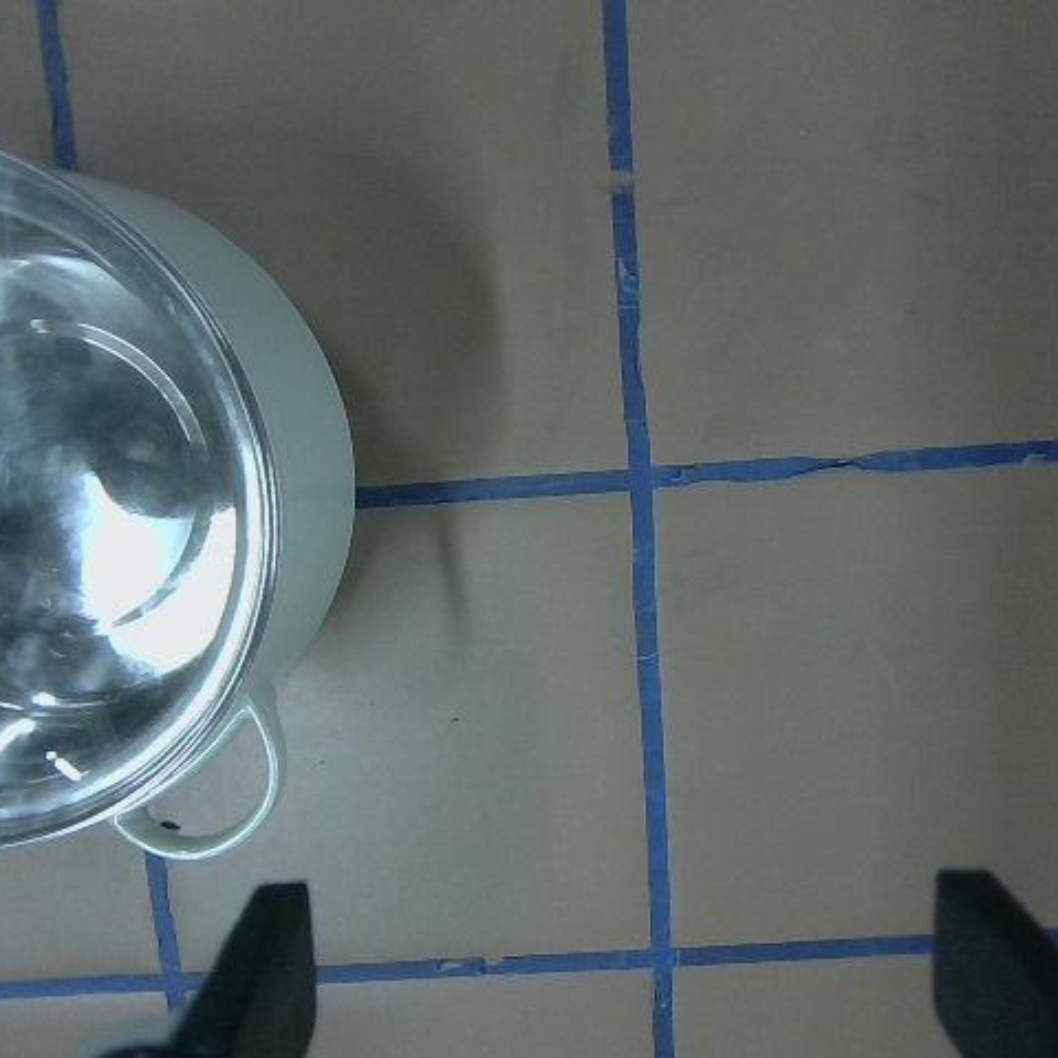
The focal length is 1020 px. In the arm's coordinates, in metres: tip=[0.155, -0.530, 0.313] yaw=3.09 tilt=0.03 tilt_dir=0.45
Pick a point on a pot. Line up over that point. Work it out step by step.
Pot: at (91, 463)
Where the gripper would land: (589, 581)
Error right in the picture ≈ -0.209 m
Error up in the picture ≈ 0.058 m
Picture right, in the arm's axes = (cos(yaw), sin(yaw)) = (cos(3.09), sin(3.09)) = (-0.999, 0.052)
Picture up, in the arm's axes = (-sin(yaw), cos(yaw)) = (-0.052, -0.999)
Move = error right × picture right + error up × picture up = -0.209 × (-0.999, 0.052) + 0.058 × (-0.052, -0.999) = (0.206, -0.069) m
Target = tip + move = (0.155, -0.530) + (0.206, -0.069) = (0.361, -0.599) m
Length of the move = √(0.206² + (-0.069)²) = 0.217 m
Lined up to begin with (within 0.02 m)? 0.217 ≥ 0.02, so no
